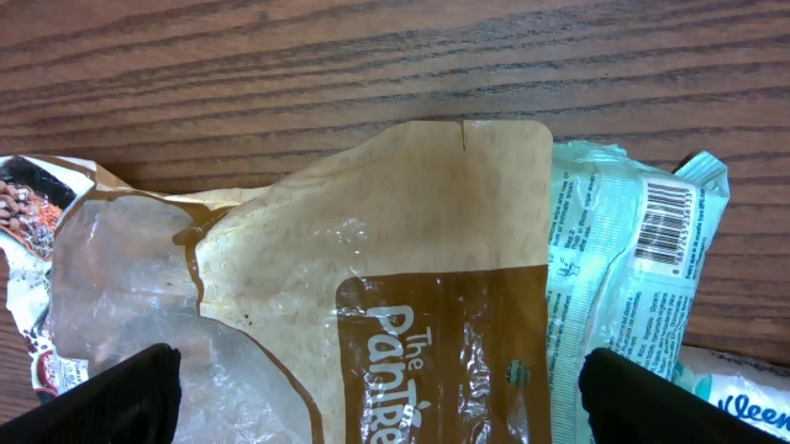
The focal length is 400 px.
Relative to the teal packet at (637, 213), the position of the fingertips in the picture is lower.
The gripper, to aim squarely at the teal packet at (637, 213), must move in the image up.
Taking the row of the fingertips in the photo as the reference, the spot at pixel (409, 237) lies above it.
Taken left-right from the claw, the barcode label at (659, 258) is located 8 centimeters right.
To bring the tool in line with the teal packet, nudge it right.
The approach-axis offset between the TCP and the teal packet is 4 centimeters.
